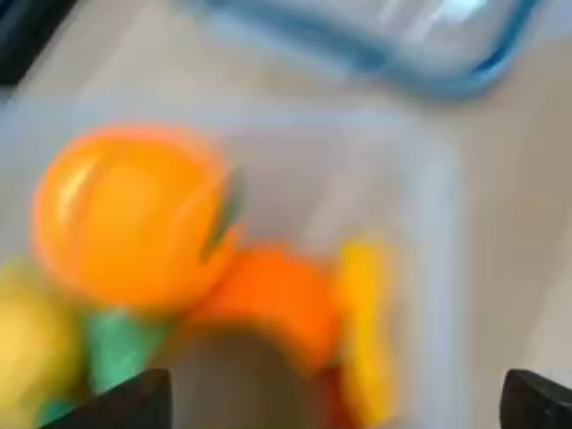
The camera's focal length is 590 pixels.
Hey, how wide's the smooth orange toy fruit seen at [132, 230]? 52 mm
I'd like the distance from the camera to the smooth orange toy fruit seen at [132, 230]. 151 mm
